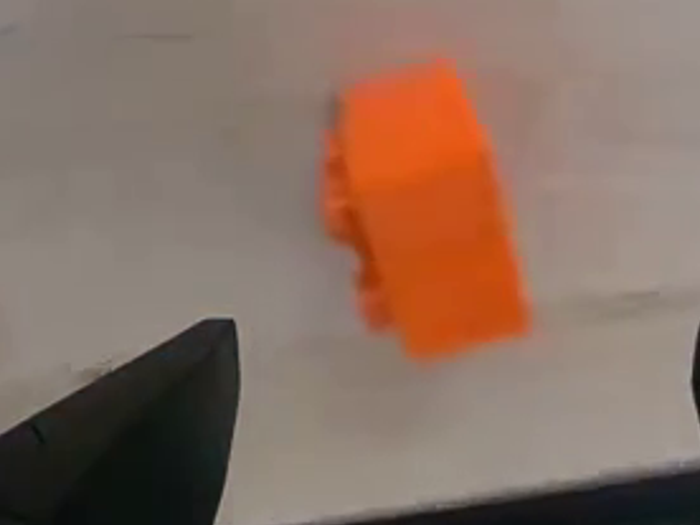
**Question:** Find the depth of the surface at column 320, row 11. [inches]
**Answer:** 5

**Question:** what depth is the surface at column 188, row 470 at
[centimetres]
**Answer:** 9

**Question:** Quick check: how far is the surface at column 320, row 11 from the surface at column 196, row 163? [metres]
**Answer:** 0.04

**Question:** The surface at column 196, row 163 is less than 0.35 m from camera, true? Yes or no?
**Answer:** yes

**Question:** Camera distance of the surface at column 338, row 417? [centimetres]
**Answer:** 18

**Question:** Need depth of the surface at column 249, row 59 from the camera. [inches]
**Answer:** 5

